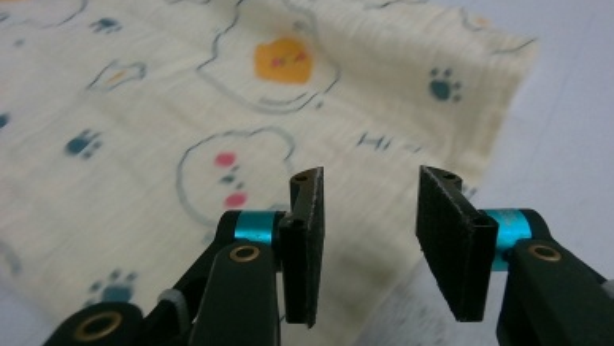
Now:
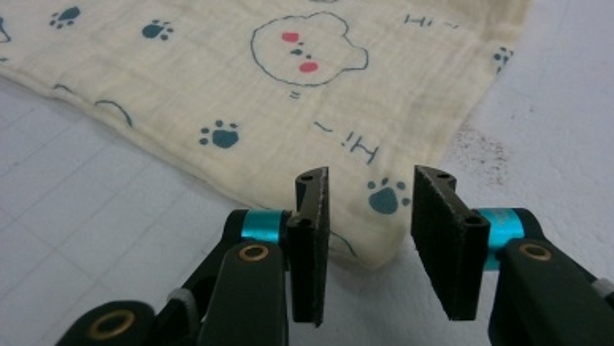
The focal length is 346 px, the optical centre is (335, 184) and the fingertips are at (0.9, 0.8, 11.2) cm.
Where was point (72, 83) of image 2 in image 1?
out of view
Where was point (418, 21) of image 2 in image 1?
[374, 142]
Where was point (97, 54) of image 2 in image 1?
[8, 177]
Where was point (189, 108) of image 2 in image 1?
[85, 254]
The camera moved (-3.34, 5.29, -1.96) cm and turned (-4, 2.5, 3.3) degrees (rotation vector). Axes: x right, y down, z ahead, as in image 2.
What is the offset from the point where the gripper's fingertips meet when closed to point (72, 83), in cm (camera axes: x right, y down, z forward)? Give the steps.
In image 1: out of view, so can't triangulate
Estimated depth ≈ 14.4 cm
Right of the camera ≈ -11.1 cm
Down from the camera ≈ -4.3 cm
From the fingertips = (right, down, depth) - fingertips = (-11.1, -4.3, 14.4) - (0.9, 0.8, 11.2) = (-12.0, -5.1, 3.2) cm
Is that point where the fingertips would close? no
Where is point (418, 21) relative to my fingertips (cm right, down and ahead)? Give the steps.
In image 1: (374, 142)
Lens distortion: small
With the camera's turn undone = (374, 142) rotated by (4, -2.5, -3.3) degrees = (356, 116)
Parallax in y = 116 - 21 = 95 px
Pixels from centre = 116 - 184 = -68 px
Depth = (focal length · move down - pixels from centre · move ahead) / parallax = (346 · 5.29 - (-68) · (-1.96)) / 95 = (1830.34 - 133.28) / 95 = 1697.06 / 95 = 17.9 cm
Right of the camera = (x - centre x) · depth / focal length = (418 - 335) · 17.9 / 346 = 4.3 cm
Down from the camera = (y - centre y) · depth / focal length = (21 - 184) · 17.9 / 346 = -8.4 cm
From the fingertips = (right, down, depth) - fingertips = (4.3, -8.4, 17.9) - (0.9, 0.8, 11.2) = (3.4, -9.2, 6.7) cm
Is that point where the fingertips would close? no
